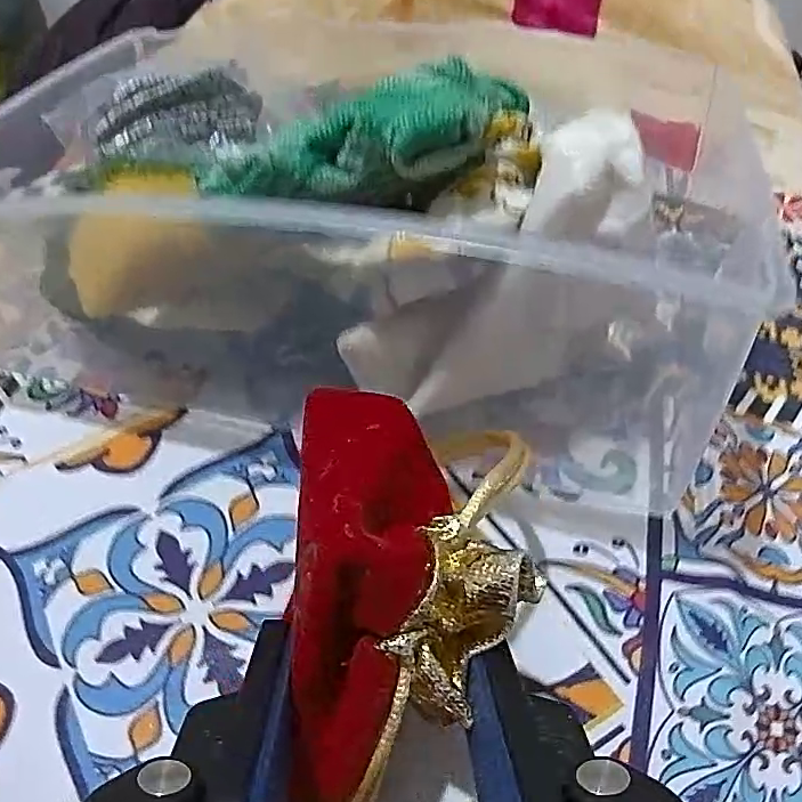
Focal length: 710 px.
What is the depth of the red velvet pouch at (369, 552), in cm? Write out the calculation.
Real span ≈ 7.0 cm
Endpoints: (350, 791), (383, 394)
Apparent span = √((383 − 350)² + (791 − 394)²) = 398 px
Depth = focal length × real span / apparent span = 710 × 7.0 / 398 = 12.5 cm
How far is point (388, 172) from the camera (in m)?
0.15
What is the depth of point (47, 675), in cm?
15.4
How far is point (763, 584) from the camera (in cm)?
15.7
